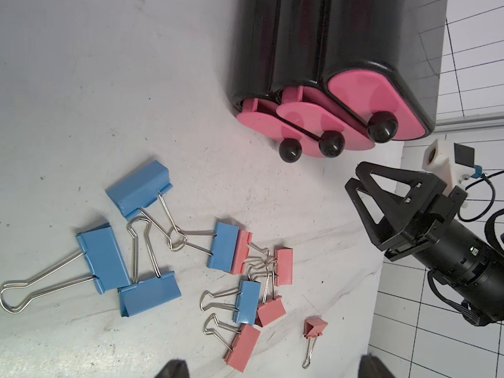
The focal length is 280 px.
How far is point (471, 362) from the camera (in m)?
0.65
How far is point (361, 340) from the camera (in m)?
0.70
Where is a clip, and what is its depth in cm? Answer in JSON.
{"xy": [149, 293], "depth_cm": 26.0}
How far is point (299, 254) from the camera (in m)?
0.46
